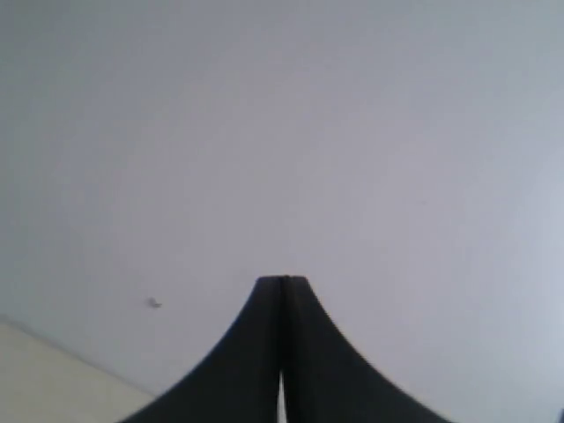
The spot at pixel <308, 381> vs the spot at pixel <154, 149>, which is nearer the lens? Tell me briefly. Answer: Should be the spot at pixel <308, 381>.
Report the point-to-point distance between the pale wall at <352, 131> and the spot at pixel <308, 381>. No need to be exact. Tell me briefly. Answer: Estimated: 64 cm.
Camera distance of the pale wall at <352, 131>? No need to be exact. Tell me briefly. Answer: About 68 cm.
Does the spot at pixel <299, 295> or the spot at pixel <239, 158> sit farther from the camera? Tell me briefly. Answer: The spot at pixel <239, 158>, I'd say.
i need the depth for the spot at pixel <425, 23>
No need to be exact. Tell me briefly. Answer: Somewhere near 66 cm.
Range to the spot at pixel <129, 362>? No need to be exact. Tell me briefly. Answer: Somewhere near 68 cm.
